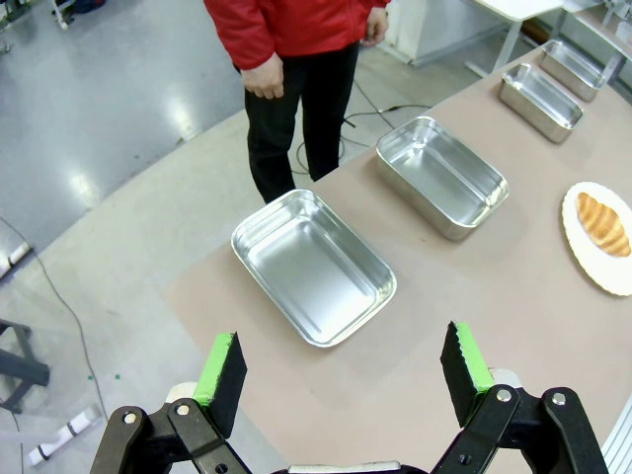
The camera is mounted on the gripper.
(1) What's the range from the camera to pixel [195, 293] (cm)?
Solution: 44.4 cm
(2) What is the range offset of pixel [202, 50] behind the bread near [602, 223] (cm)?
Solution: 167.3 cm
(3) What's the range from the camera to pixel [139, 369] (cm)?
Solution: 122.0 cm
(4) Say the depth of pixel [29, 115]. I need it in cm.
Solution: 192.8 cm
